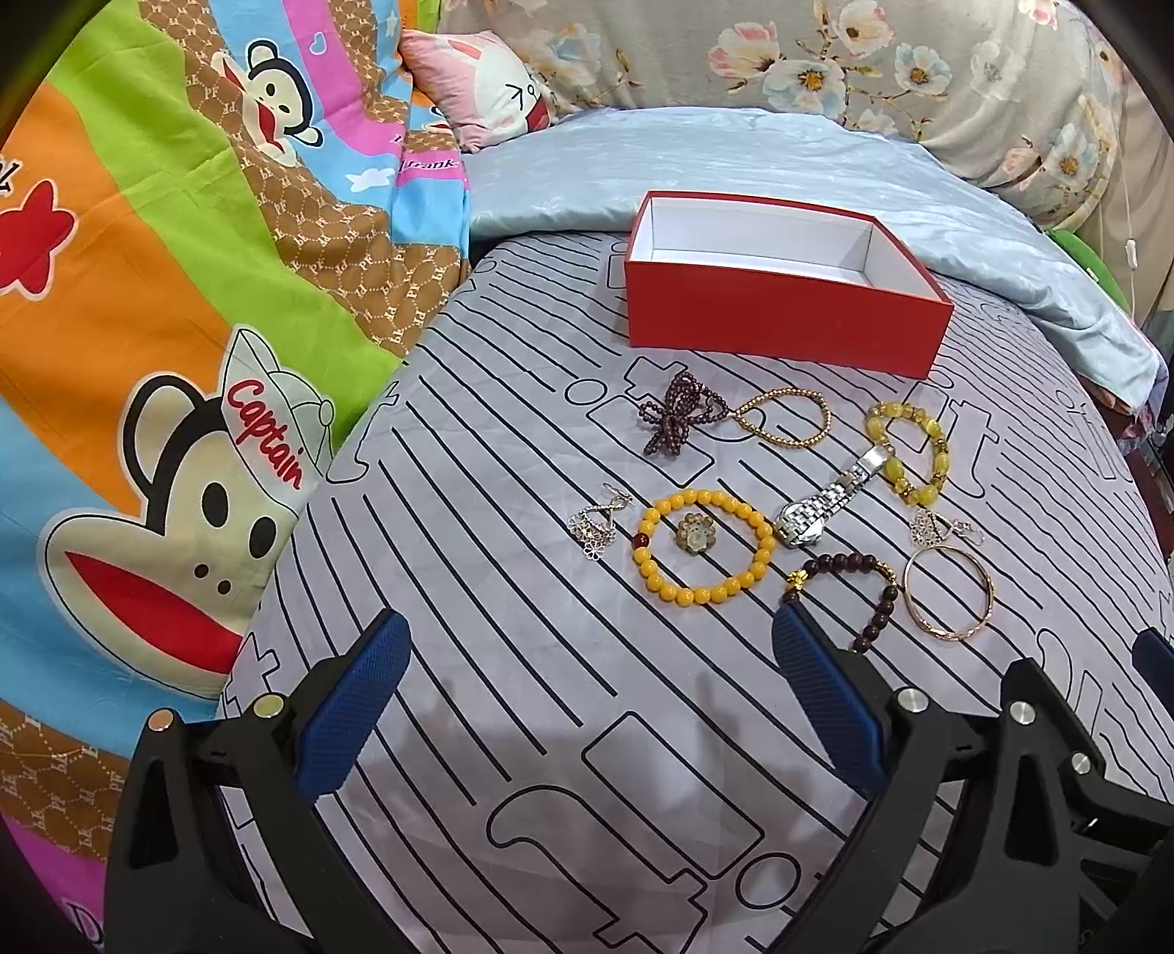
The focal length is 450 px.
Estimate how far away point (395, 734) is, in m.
0.160
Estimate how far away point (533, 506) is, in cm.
23.0
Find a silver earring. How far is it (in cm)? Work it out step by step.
Location: (593, 531)
Edges: (580, 544), (618, 490)
Apparent size = √((618 − 580)² + (544 − 490)²) = 66 px
Real size ≈ 3.4 cm
Distance from the camera = focal length × real size ÷ apparent size = 450 × 3.4 ÷ 66 = 23.2 cm
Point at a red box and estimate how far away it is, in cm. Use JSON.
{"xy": [723, 273], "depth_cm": 24.6}
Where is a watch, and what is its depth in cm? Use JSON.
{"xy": [800, 521], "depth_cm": 20.2}
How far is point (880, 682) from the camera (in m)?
0.072
